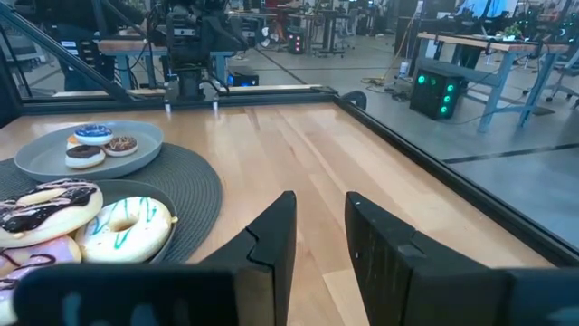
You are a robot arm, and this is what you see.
Question: what correction lines the end effector up with the cream donut seen at (123, 236)? horizontal and vertical
Measure in centimetres. Number only. Use signs: + is right and up.
Answer: [-15.9, -9.6]

Question: Compute the lateral displacement of the small blue-iced donut seen at (93, 135) from the center of the fingertips. Measure in centimetres. Number only. Positive means right.
Answer: -30.5

Question: how much further does the gripper need to advance to be level with the small blue-iced donut seen at (93, 135)
Measure in centimetres. Number only.
Answer: 32.2

Question: If we only count the gripper's forward direction, how far is the cream donut seen at (123, 236) from the fingertips, in centimetres? Number only.
Answer: 12.2

